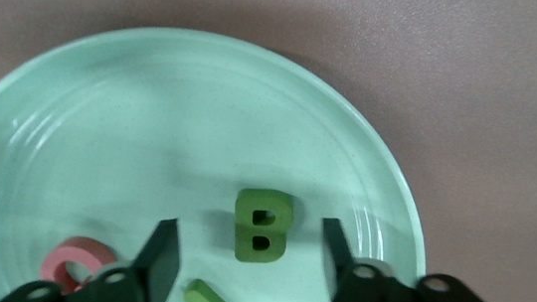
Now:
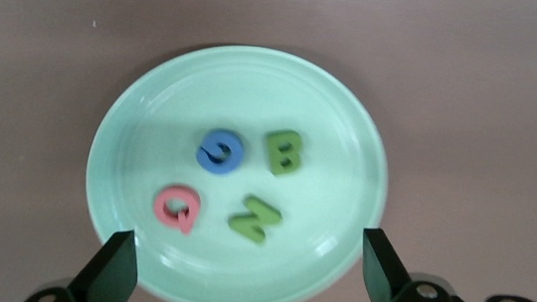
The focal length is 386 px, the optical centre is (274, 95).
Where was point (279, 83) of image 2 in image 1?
[274, 113]
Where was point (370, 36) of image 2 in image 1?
[433, 64]
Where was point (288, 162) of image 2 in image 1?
[265, 243]
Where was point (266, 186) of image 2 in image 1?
[224, 271]
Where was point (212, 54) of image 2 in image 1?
[166, 40]
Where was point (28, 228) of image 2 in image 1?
out of view
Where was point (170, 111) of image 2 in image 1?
[94, 125]
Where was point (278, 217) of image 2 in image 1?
out of view
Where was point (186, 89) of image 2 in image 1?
[124, 94]
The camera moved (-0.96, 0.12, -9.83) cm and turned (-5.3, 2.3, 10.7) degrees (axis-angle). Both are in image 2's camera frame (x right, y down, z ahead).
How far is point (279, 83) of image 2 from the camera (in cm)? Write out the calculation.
Match in image 1: (274, 113)
Lens distortion: small
Without the rotation = (274, 113) rotated by (5.3, -2.3, -10.7) degrees = (259, 79)
Disparity in x = 259 - 279 = -20 px
Pixels from centre = 259 - 274 = -15 px
Depth = (focal length * move right - pixels from centre * move ahead) / disparity = (386 * (-0.96) - (-15) * (-9.83)) / (-20) = (-370.56 - 147.45) / (-20) = -518.01 / (-20) = 25.9 cm
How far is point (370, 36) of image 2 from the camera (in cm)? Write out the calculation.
Match in image 1: (433, 64)
Lens distortion: small
Without the rotation = (433, 64) rotated by (5.3, -2.3, -10.7) degrees = (406, 1)
Disparity in x = 406 - 370 = 36 px
Pixels from centre = 406 - 274 = 132 px
Depth = (focal length * move right - pixels from centre * move ahead) / disparity = (386 * (-0.96) - 132 * (-9.83)) / 36 = (-370.56 - (-1297.56)) / 36 = 927 / 36 = 25.8 cm
